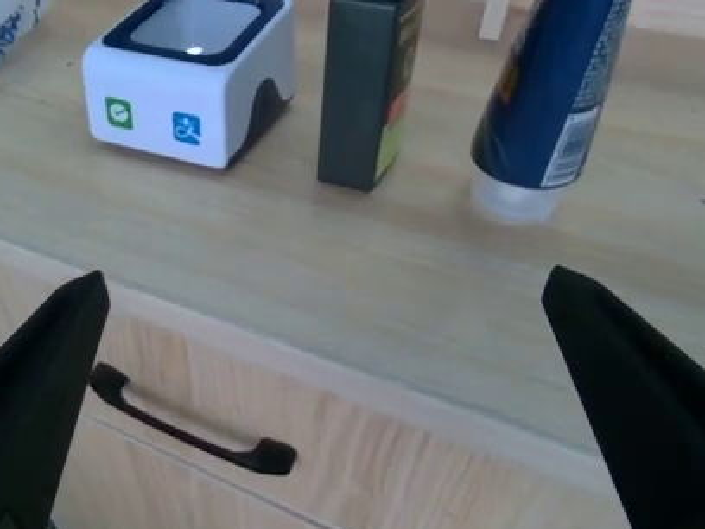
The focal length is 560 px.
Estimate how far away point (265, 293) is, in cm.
26.0
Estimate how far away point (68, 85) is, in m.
0.415
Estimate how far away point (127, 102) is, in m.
0.321
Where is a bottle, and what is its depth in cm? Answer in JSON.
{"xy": [538, 128], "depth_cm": 25.4}
